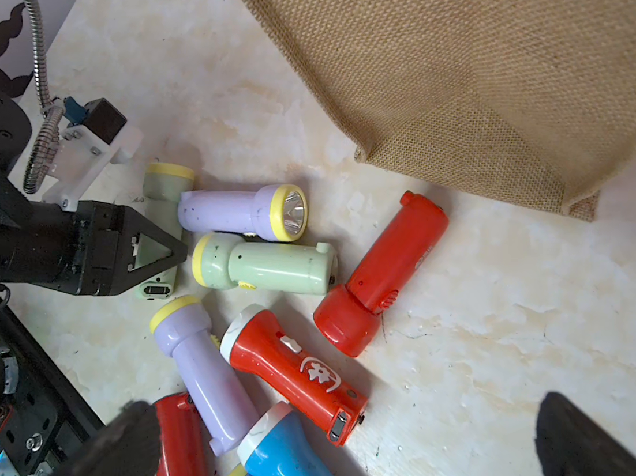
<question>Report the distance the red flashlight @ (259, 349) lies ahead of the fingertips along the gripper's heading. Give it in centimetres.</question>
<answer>15.5 centimetres forward.</answer>
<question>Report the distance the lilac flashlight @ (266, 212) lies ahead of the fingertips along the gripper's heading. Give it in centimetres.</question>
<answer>21.7 centimetres forward.</answer>
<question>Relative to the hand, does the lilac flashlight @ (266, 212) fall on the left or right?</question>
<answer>Left, no doubt.</answer>
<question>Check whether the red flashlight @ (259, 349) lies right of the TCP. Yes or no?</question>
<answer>no</answer>
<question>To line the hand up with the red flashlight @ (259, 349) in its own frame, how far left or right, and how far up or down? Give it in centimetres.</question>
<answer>The in-plane displacement from the gripper axis to the red flashlight @ (259, 349) amounts to 6.9 centimetres left and 13.9 centimetres down.</answer>
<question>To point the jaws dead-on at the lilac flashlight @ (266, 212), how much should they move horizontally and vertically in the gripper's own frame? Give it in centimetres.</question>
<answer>The gripper should go 6.8 centimetres left and 6.1 centimetres down.</answer>
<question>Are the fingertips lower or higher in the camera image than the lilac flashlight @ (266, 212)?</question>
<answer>In the camera image, the fingertips appear lower than the lilac flashlight @ (266, 212).</answer>
